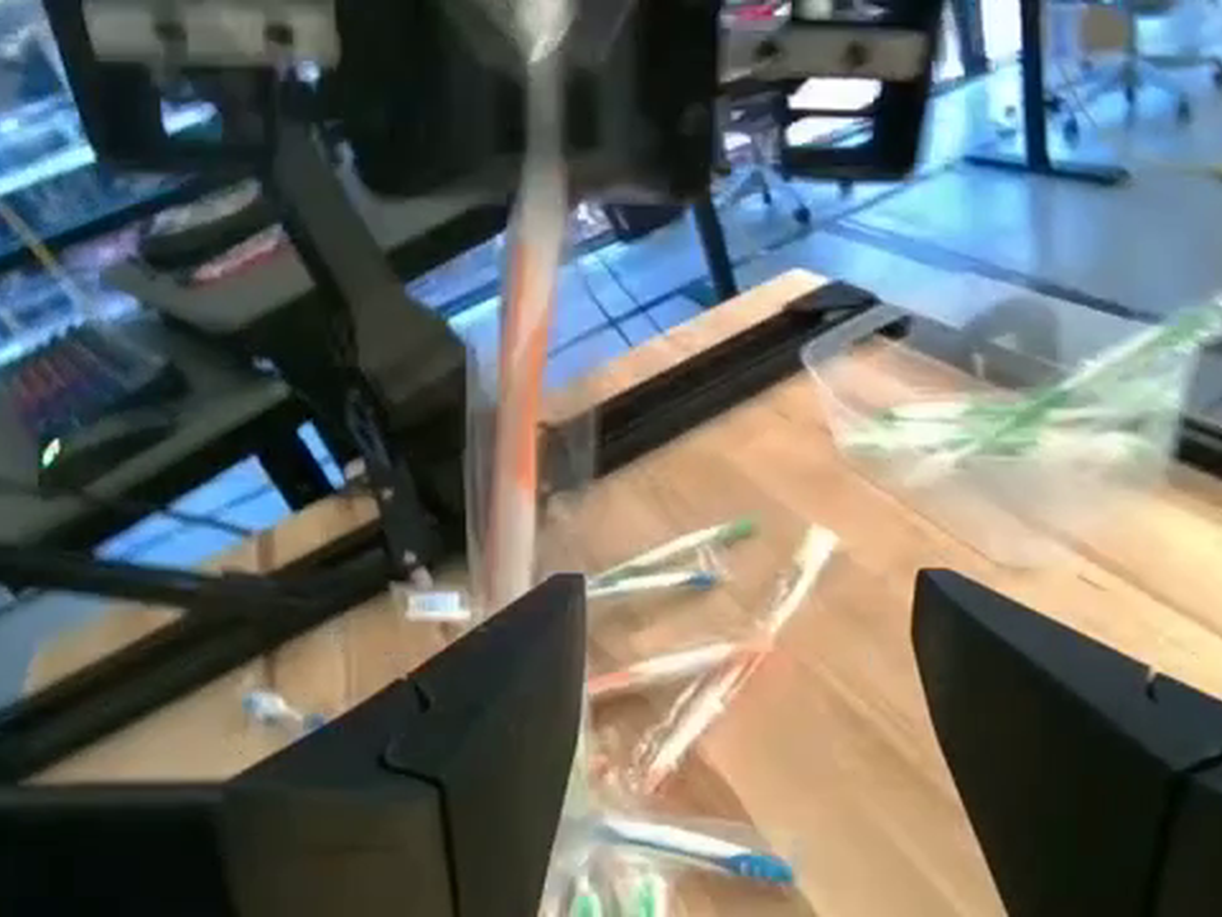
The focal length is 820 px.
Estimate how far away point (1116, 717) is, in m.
0.07
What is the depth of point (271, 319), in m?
0.80
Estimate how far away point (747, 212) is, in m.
3.77
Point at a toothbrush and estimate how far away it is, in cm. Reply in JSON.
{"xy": [627, 831], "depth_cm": 35.7}
